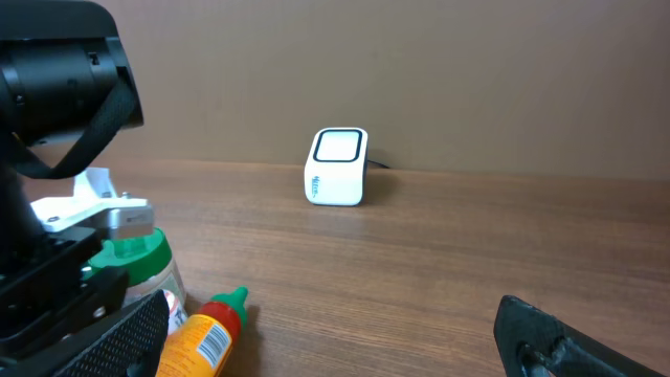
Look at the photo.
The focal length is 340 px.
Question: the camera and the spot at column 479, row 263 more than 300 mm apart? (Y/N)
Answer: Y.

Question: Compute the depth of the spot at column 171, row 289 in camera coordinates.
Answer: 324 mm.

Question: What's the depth to the spot at column 391, row 229?
Answer: 458 mm.

Question: Estimate the true distance between the spot at column 391, row 229 and the spot at column 637, row 119.
Answer: 406 mm.

Question: How far is the spot at column 557, row 172 from me, looking through this camera?
Answer: 563 mm.

Question: Say which is nearer to the lens: the spot at column 42, row 282 or the spot at column 637, row 119.
Answer: The spot at column 42, row 282.

Question: Under 300 mm from the camera, the spot at column 158, row 111? (Y/N)
Answer: N.

